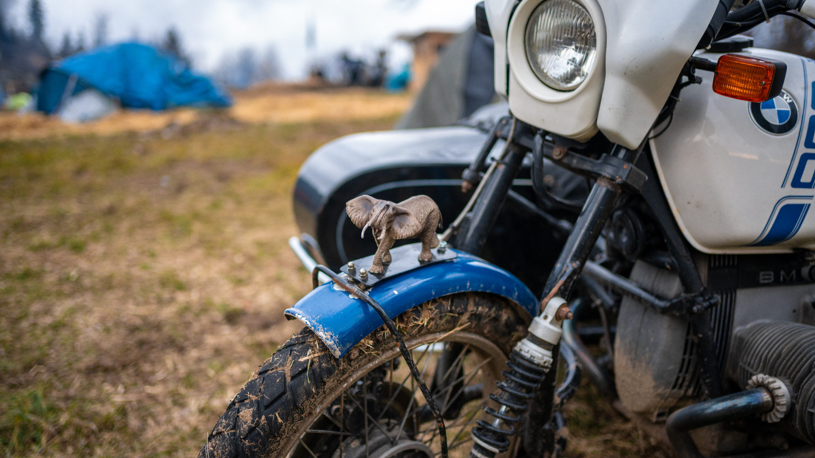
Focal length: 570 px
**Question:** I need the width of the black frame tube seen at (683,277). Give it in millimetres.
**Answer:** 32

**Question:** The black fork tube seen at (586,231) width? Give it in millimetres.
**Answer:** 38

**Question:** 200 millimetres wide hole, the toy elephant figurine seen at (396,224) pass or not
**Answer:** Yes.

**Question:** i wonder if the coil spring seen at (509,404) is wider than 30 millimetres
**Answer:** Yes.

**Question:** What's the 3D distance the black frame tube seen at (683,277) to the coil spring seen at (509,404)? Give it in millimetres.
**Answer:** 392

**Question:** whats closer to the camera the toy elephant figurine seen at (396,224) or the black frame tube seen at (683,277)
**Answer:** toy elephant figurine

